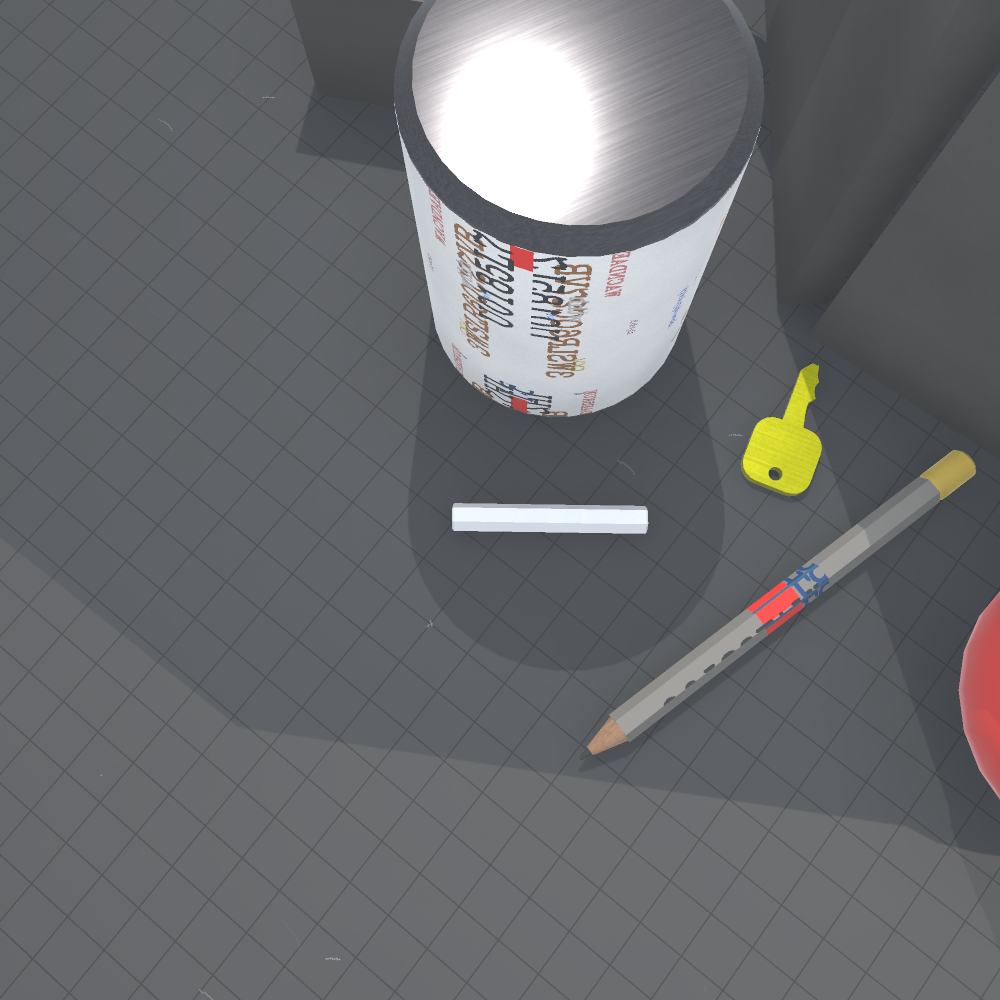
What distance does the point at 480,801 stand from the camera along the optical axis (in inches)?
10.90

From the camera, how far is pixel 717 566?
0.29m

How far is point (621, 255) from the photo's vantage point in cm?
20.0

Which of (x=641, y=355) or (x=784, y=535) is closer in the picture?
(x=641, y=355)

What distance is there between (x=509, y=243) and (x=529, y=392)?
0.08m

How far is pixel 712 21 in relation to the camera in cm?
20.4

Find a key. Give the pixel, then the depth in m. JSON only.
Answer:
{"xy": [785, 443], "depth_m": 0.295}

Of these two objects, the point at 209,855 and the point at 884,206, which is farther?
the point at 209,855

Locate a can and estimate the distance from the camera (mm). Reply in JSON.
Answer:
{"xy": [571, 182], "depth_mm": 197}

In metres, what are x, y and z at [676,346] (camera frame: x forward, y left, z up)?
(0.306, -0.052, 0.046)

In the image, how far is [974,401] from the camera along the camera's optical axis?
28.0 cm

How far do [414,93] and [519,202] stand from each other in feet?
0.10

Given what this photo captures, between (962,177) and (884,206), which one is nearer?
(962,177)

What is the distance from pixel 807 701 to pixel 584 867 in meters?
0.07

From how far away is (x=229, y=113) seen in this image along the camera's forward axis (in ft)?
1.07

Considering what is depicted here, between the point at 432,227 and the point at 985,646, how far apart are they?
6.34 inches

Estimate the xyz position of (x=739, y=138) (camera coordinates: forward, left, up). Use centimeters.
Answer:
(19.9, -4.6, 7.0)

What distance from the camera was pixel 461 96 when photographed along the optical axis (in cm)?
20.1

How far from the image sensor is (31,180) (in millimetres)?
321
